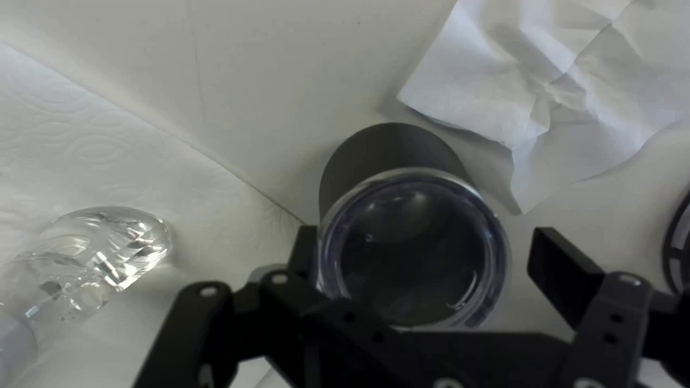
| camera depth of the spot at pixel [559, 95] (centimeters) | 25 |
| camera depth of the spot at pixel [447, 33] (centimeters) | 23 |
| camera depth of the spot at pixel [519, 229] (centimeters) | 30 |
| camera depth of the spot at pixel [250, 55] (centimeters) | 25 |
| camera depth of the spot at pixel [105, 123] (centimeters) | 26 |
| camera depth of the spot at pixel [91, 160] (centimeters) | 27 |
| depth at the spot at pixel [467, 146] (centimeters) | 27 |
